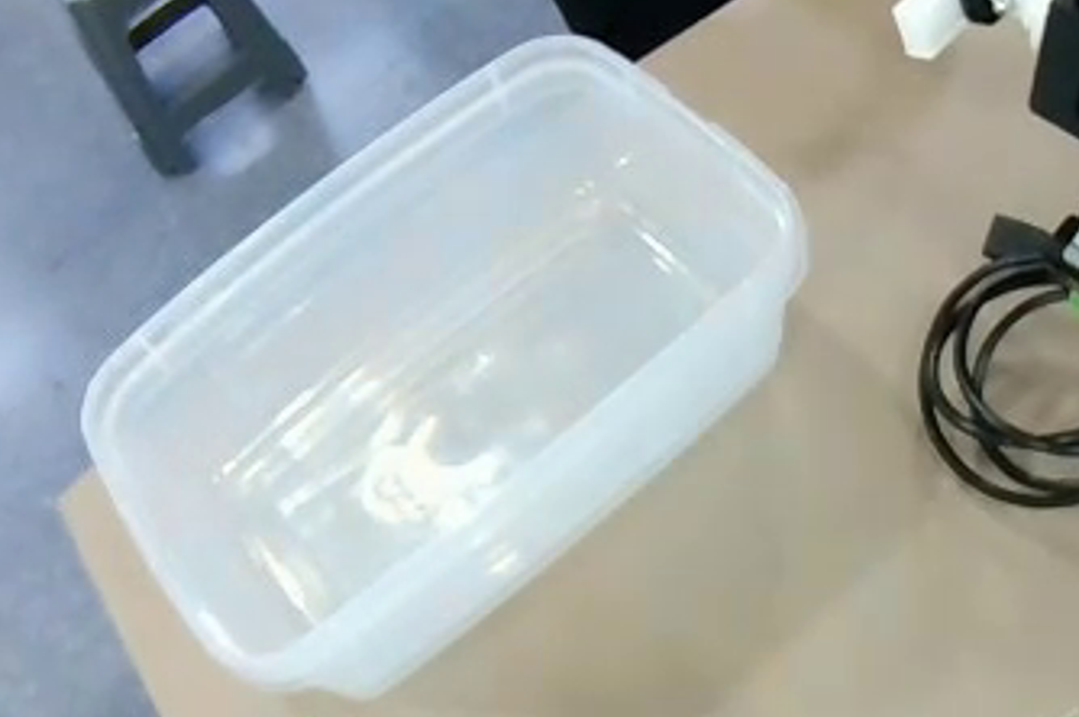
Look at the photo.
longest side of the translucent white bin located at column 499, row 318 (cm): 33.0
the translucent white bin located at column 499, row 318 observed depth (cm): 64.6
